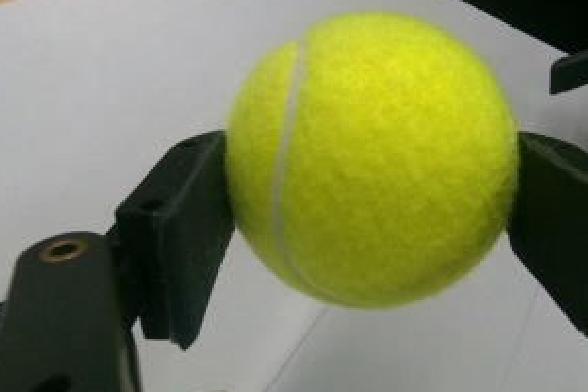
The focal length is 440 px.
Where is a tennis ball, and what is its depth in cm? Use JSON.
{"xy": [372, 156], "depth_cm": 8.3}
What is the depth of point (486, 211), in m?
0.093
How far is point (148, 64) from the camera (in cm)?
29.4
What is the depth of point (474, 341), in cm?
22.7
